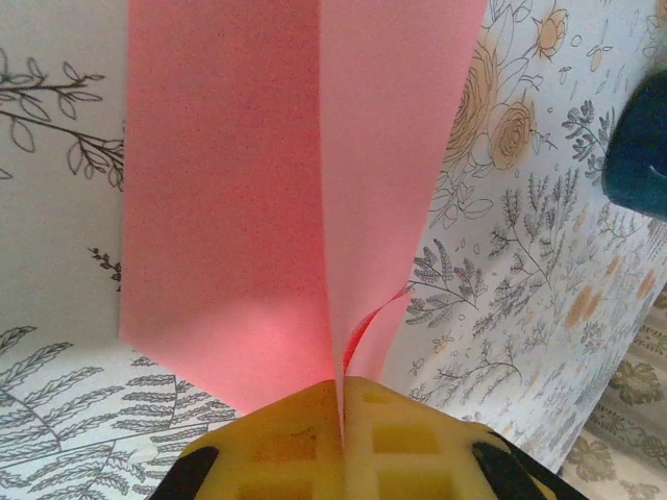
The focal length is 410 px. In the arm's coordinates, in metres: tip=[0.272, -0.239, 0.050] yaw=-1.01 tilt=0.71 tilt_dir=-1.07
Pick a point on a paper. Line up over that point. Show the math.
Paper: pixel (230, 208)
Where the gripper would land: (273, 334)
Error right in the image ≈ -0.006 m
Error up in the image ≈ 0.039 m
Image right, in the arm's axes = (cos(yaw), sin(yaw)) = (cos(-1.01), sin(-1.01)) = (0.532, -0.847)
Image up, in the arm's axes = (-sin(yaw), cos(yaw)) = (0.847, 0.532)
Move = error right × image right + error up × image up = -0.006 × (0.532, -0.847) + 0.039 × (0.847, 0.532) = (0.030, 0.026) m
Goal = tip + move = (0.272, -0.239) + (0.030, 0.026) = (0.302, -0.213) m
Distance to move = √(0.030² + 0.026²) = 0.040 m
Lined up before moving (within 0.02 m)? 0.040 ≥ 0.02, so no
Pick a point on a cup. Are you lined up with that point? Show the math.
Cup: pixel (641, 146)
Where the gripper would land: (273, 334)
Error right in the image ≈ 0.225 m
Error up in the image ≈ 0.018 m
Image right, in the arm's axes = (cos(yaw), sin(yaw)) = (cos(-1.01), sin(-1.01)) = (0.532, -0.847)
Image up, in the arm's axes = (-sin(yaw), cos(yaw)) = (0.847, 0.532)
Move = error right × image right + error up × image up = 0.225 × (0.532, -0.847) + 0.018 × (0.847, 0.532) = (0.135, -0.181) m
Goal = tip + move = (0.272, -0.239) + (0.135, -0.181) = (0.407, -0.420) m
Distance to move = √(0.135² + (-0.181)²) = 0.226 m
Lined up (within 0.02 m)? 0.226 ≥ 0.02, so no
